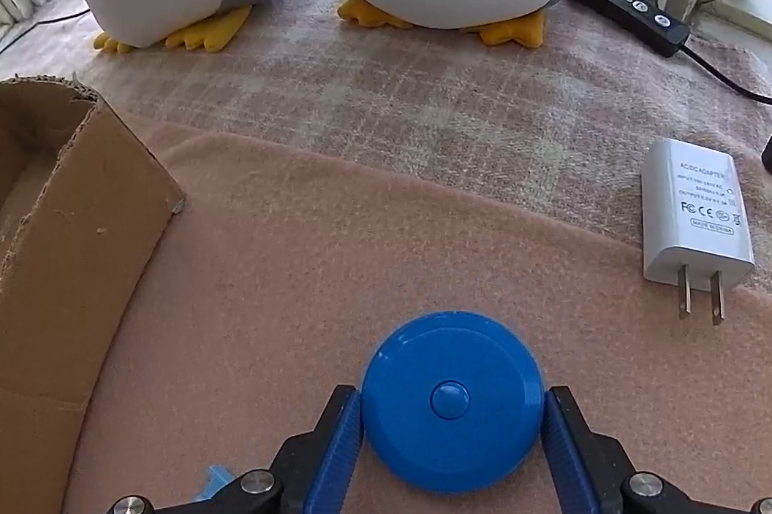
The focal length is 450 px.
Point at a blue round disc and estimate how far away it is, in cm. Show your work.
Position in the image: (449, 387)
Endpoints: (362, 402), (542, 402)
Apparent size = 542 - 362 = 180 px
Physical size ≈ 4.8 cm
Depth = focal length × physical size / apparent size = 450 × 4.8 / 180 = 12.0 cm
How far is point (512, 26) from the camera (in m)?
0.181
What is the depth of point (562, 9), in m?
0.200
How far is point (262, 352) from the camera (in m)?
0.139
